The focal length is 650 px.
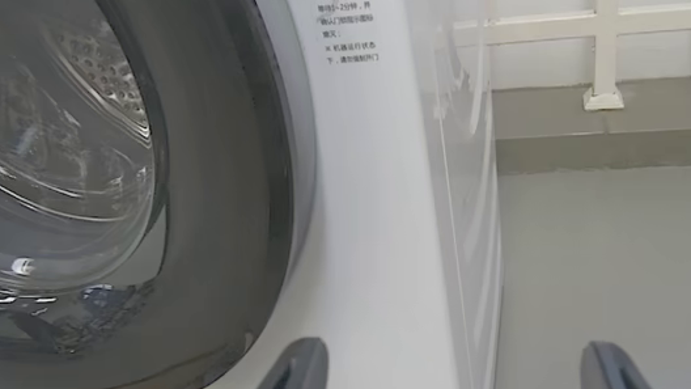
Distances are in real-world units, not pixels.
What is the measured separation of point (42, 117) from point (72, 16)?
0.309 ft

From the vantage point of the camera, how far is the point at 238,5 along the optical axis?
30.2 cm

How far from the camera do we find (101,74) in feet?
1.423

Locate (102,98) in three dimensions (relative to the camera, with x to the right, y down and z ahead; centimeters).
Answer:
(-15.4, -6.1, 44.8)

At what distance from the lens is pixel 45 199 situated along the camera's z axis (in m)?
0.509

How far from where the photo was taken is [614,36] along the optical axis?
3.581 ft

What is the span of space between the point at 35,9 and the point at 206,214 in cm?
16.9

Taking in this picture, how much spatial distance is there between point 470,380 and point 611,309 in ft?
1.225

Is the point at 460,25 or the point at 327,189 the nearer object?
the point at 327,189

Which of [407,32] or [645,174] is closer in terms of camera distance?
[407,32]

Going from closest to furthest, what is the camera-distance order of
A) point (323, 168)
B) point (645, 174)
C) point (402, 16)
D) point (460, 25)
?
point (402, 16)
point (323, 168)
point (460, 25)
point (645, 174)

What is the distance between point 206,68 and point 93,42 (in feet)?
0.426

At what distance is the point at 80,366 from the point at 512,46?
97.3 centimetres

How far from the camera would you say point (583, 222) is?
97.6 centimetres

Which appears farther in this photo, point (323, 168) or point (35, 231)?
point (35, 231)

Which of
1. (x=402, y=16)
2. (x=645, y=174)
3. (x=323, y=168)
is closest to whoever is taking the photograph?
(x=402, y=16)

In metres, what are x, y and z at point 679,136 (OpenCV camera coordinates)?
(0.562, -0.100, 1.048)

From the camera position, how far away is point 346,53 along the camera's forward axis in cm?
34.5

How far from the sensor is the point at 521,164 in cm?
113.3

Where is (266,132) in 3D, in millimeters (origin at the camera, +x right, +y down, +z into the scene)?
(-38, -30, 329)

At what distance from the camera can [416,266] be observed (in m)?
0.402

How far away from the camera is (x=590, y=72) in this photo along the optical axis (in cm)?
119.4

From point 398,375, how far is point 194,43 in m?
0.262
